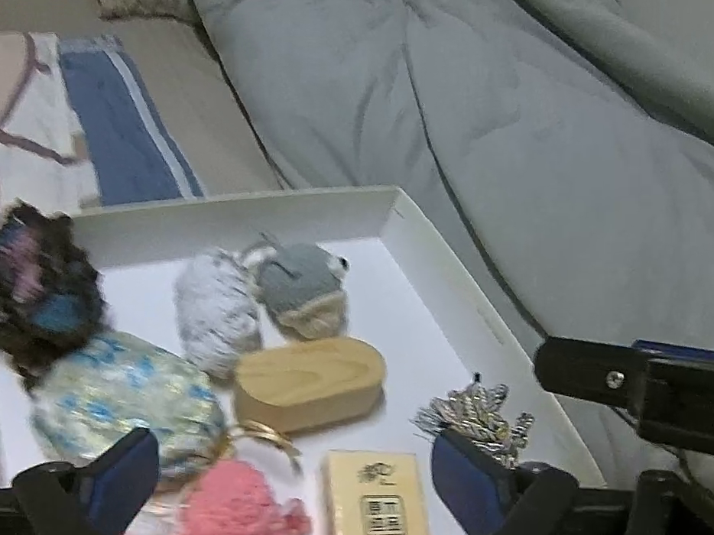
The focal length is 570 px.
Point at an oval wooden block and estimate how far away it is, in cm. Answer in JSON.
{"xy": [328, 381], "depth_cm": 31.3}
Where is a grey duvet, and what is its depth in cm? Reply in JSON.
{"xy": [396, 26], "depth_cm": 52.3}
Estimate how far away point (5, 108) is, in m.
0.440
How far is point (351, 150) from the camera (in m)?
0.469
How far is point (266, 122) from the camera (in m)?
0.525
